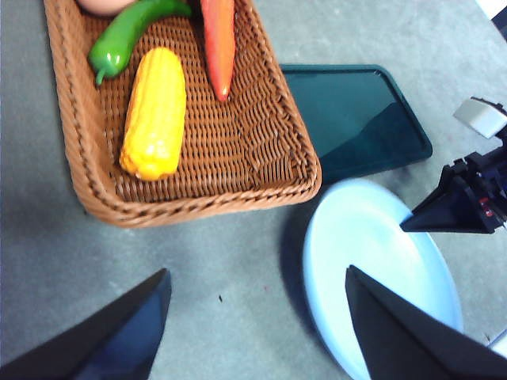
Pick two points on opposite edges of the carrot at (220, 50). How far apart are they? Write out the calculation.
True size ≈ 3.1 cm
Edge pixels: (205, 51), (235, 50)
Size in pixels = √((235 − 205)² + (51 − 50)²) = 30 px
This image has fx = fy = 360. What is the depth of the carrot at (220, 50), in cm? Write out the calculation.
Distance from the camera = focal length × true size / size in pixels = 360 × 3.1 / 30 = 37.2 cm
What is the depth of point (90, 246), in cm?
27.3
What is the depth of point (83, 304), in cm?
25.4
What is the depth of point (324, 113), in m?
0.458
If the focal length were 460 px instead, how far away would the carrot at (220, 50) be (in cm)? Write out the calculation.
Distance from the camera = focal length × true size / size in pixels = 460 × 3.1 / 30 = 47.5 cm
